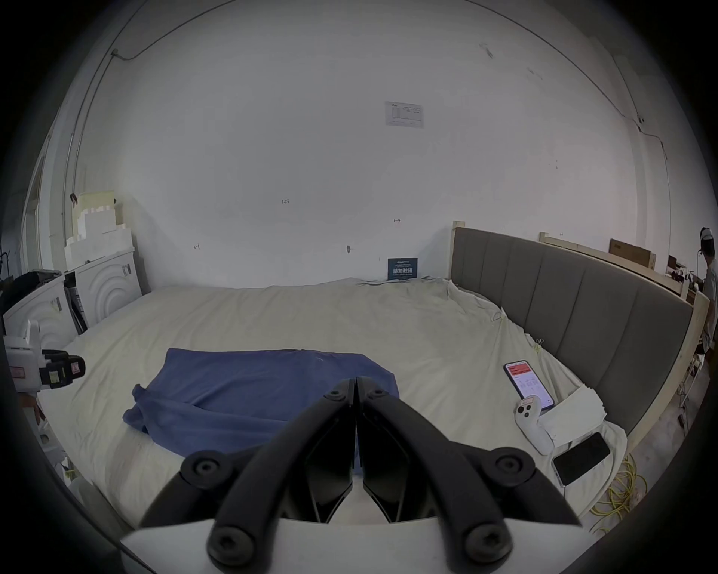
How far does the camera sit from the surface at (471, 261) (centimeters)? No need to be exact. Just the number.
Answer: 89
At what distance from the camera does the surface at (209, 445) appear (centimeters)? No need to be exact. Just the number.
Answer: 25
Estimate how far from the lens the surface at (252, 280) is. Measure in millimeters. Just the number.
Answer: 1176
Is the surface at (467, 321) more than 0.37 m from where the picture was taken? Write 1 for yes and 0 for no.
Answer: 1
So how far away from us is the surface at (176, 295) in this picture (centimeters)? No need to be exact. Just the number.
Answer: 97
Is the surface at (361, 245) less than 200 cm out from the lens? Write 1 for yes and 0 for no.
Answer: 1
